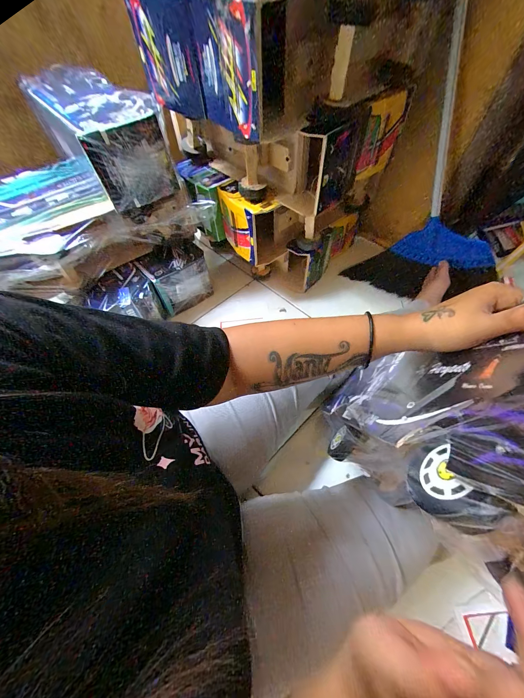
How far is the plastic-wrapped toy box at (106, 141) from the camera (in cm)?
57.4
